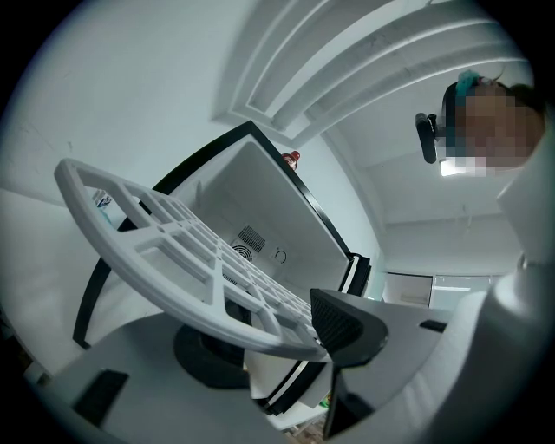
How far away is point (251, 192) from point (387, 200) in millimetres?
2623

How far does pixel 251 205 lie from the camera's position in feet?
1.21

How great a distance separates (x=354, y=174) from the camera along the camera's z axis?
1590mm

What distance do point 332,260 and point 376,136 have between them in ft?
6.16

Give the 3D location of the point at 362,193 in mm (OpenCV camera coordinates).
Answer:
(1172, -436, 1660)

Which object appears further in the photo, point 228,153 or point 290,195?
point 290,195

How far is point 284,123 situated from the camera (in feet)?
2.80

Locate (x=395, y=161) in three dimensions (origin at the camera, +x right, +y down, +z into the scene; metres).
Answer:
(1.653, -0.894, 1.392)

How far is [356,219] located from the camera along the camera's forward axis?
1.46 metres

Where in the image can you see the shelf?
[186,251]

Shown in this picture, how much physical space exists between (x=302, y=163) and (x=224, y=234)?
91.3cm

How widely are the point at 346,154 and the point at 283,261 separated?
5.904 feet

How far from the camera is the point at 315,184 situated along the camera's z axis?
1.07m

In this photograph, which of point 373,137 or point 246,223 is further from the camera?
point 373,137

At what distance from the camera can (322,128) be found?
763 millimetres

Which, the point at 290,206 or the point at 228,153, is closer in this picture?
the point at 228,153

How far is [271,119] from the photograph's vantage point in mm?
882

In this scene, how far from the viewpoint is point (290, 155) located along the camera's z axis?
339mm
